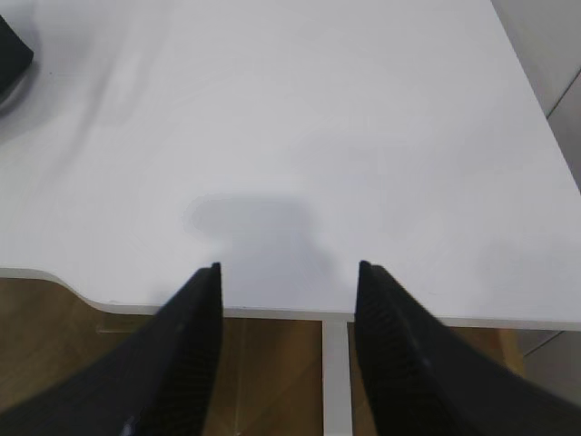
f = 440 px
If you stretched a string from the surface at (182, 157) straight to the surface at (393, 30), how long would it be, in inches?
12.2
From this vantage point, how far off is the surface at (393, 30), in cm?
54.0
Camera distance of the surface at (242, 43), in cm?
50.7
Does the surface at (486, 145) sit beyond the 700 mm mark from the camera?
Nope.
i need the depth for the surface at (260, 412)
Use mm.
1016
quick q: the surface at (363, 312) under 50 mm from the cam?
Nope.
